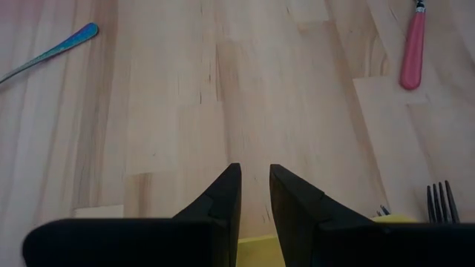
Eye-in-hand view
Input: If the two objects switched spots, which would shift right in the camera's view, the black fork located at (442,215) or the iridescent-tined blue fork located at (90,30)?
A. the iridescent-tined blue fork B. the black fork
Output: A.
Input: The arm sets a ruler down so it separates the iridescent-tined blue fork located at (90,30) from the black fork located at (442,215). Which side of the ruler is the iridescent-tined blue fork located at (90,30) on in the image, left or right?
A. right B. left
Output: B.
